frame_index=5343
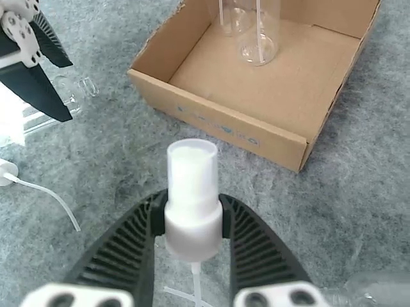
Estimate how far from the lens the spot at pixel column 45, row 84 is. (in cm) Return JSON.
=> {"value_cm": 24.1}
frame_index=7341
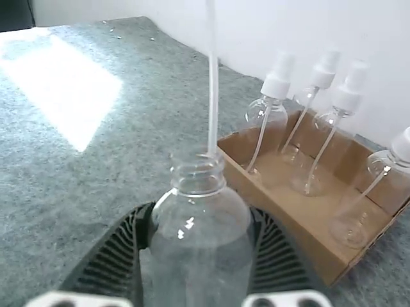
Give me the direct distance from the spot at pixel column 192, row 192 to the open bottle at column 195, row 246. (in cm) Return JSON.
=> {"value_cm": 2.0}
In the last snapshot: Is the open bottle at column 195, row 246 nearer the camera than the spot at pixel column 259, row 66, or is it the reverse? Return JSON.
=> {"value": "open bottle at column 195, row 246"}
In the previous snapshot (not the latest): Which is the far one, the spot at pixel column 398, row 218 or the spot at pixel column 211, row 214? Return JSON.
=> {"value": "spot at pixel column 398, row 218"}
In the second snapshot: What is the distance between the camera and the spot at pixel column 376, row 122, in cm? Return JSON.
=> {"value_cm": 44.9}
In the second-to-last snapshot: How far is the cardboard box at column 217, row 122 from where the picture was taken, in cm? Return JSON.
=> {"value_cm": 23.8}
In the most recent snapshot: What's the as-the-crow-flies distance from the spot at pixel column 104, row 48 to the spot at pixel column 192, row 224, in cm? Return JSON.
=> {"value_cm": 55.6}
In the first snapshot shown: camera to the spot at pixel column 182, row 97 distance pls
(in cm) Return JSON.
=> {"value_cm": 23.1}
